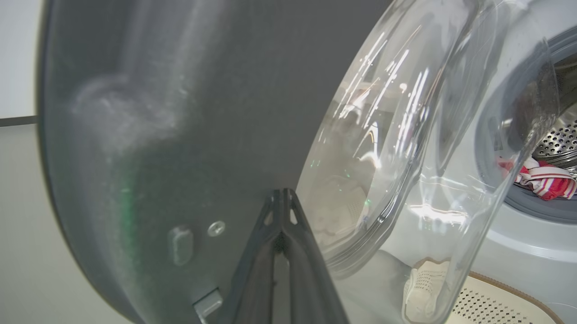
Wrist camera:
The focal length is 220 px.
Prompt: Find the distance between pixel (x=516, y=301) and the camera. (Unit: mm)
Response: 395 mm

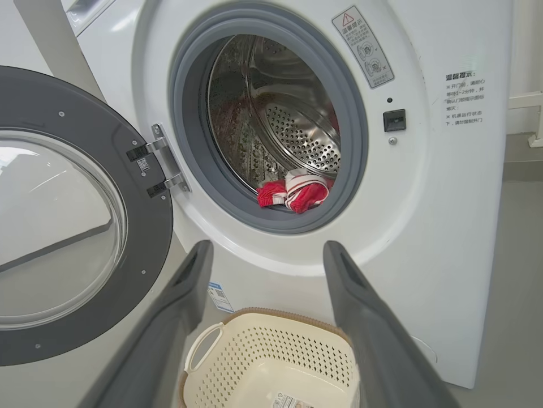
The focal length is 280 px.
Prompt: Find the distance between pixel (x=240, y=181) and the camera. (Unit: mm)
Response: 528 mm

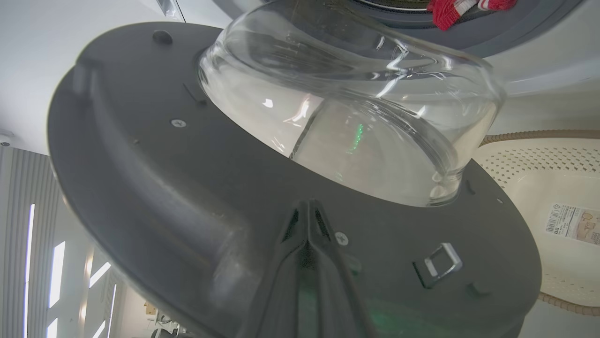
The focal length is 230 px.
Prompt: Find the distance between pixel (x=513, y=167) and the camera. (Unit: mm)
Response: 423 mm

